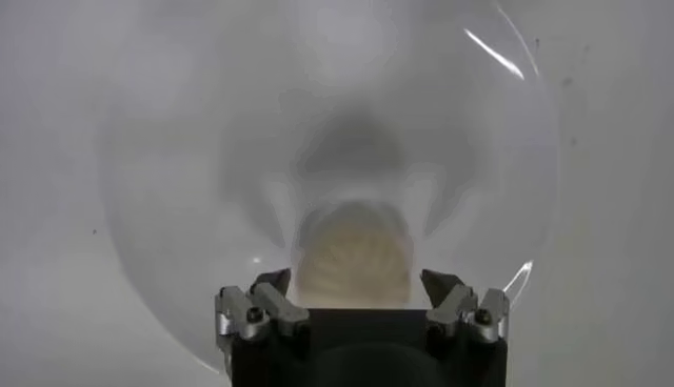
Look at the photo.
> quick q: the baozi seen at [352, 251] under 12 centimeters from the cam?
no
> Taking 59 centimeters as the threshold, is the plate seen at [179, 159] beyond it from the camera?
no
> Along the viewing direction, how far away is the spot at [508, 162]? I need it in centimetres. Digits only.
25.8
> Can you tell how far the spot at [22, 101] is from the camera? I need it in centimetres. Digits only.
23.3
